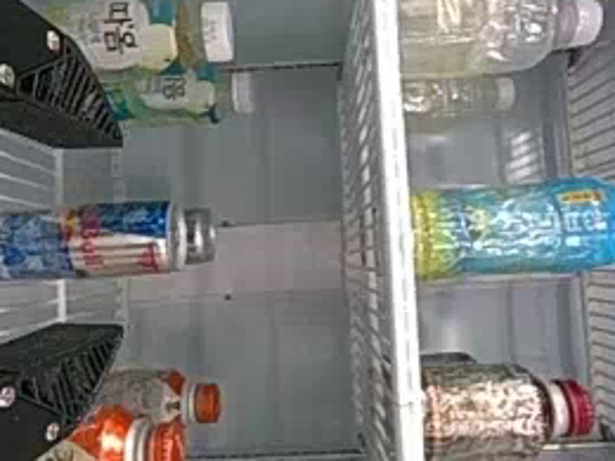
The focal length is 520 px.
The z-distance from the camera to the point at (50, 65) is 141 mm.
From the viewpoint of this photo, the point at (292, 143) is 641 mm away.
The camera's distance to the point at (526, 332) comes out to 641 mm.
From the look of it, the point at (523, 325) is 641 mm from the camera.
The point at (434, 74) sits 365 mm from the camera.
